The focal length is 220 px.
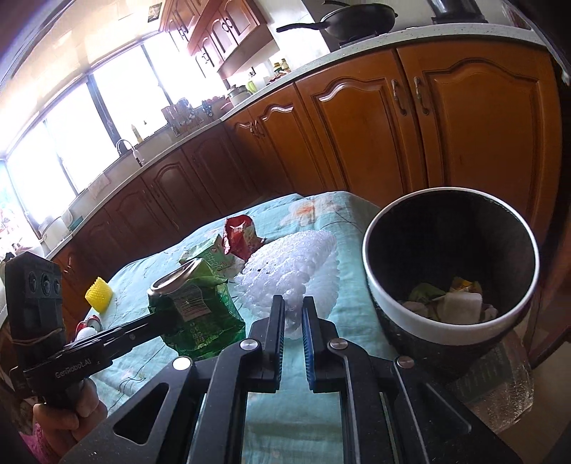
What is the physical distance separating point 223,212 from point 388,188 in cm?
120.4

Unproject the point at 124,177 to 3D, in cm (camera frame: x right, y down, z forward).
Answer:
(-144.4, -58.8, 144.3)

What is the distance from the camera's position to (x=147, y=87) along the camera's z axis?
4.459 ft

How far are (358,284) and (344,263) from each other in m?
0.034

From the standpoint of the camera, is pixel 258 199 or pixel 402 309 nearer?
pixel 402 309

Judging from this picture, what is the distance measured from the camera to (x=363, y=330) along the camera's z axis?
17.1 centimetres

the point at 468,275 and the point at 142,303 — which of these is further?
the point at 142,303

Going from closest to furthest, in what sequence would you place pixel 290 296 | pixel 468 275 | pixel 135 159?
1. pixel 290 296
2. pixel 468 275
3. pixel 135 159

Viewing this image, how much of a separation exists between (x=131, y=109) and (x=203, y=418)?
2.355m

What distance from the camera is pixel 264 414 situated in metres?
0.137

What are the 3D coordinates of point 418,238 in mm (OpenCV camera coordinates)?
(173, -9, 261)

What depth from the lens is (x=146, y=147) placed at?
145.4cm

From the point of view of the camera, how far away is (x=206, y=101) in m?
1.530

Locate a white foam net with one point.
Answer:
[293, 271]

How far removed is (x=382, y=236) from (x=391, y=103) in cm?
50.6

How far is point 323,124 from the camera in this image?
2.462ft

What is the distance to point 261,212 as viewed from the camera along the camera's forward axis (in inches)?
17.46

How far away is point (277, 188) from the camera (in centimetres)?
140.4
